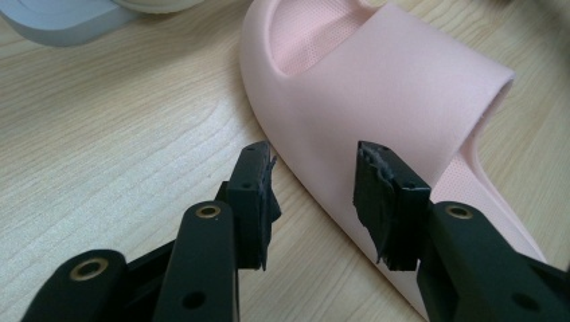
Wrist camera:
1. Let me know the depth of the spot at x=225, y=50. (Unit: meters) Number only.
0.182
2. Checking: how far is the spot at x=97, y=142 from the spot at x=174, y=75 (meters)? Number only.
0.055
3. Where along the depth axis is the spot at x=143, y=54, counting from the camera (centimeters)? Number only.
16.4
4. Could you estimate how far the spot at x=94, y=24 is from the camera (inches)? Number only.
6.1
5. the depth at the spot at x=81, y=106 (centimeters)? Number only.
14.6
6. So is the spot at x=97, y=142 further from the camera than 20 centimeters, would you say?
no
